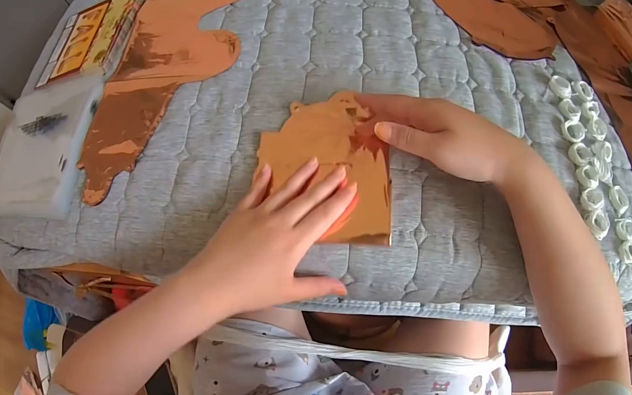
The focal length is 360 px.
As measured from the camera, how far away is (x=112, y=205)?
37.2cm

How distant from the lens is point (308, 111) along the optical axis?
1.270ft

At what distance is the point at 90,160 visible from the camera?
0.395 metres

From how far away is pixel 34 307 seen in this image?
3.016ft

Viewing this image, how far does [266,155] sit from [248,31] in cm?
20.9

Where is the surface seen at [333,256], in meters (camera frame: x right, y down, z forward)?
(0.017, 0.055, 0.335)

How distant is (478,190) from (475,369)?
0.989ft

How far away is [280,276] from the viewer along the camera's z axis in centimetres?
30.5

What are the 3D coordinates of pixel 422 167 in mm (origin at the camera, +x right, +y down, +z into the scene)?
(109, -33, 355)

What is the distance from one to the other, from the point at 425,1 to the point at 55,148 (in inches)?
21.90

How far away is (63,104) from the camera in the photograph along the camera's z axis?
1.417 feet

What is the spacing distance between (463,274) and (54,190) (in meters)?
0.496

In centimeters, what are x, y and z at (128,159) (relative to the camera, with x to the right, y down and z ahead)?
(-22.4, -5.4, 38.9)

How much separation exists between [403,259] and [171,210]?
24.5 cm

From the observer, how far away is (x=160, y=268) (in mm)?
368

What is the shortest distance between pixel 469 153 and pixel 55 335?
0.910 metres

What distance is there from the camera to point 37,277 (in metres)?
0.524

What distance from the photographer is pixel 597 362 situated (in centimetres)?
24.6
